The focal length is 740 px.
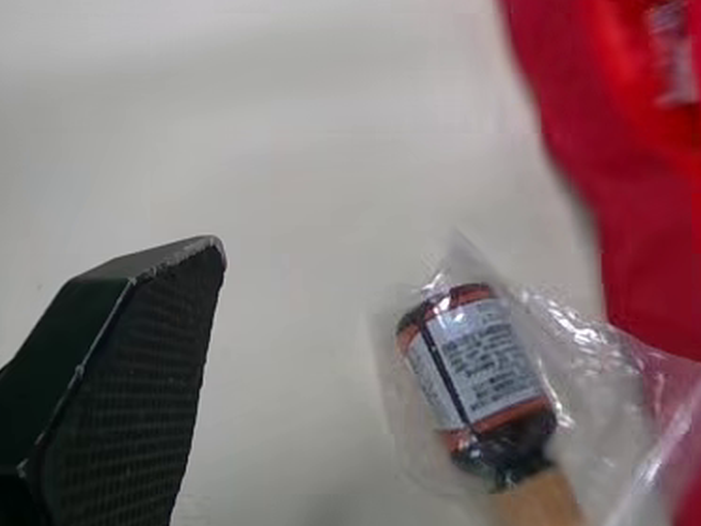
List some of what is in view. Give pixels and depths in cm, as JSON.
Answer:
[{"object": "bagged vial", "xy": [474, 382], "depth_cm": 17.6}]

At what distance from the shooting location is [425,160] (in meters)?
0.217

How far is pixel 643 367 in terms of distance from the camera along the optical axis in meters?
0.194

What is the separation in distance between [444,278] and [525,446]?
0.049 metres

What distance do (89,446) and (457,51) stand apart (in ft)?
0.655

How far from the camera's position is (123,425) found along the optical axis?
0.072 meters

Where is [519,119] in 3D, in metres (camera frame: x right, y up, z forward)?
(0.054, 0.046, 0.227)

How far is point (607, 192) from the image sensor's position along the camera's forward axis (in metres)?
0.213

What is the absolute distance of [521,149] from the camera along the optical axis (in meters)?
0.222

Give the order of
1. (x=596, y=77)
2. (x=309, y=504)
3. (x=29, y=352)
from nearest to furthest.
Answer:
(x=29, y=352)
(x=309, y=504)
(x=596, y=77)

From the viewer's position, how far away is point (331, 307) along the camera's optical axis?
0.194 meters

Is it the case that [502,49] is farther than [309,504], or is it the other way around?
[502,49]

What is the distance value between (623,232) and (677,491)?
2.80 inches

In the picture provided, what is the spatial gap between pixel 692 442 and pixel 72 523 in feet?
0.547

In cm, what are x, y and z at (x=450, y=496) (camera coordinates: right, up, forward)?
(2.4, -5.6, 17.7)

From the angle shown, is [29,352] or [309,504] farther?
[309,504]

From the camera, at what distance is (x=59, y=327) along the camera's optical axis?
7.1 centimetres

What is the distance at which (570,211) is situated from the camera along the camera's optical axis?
215mm
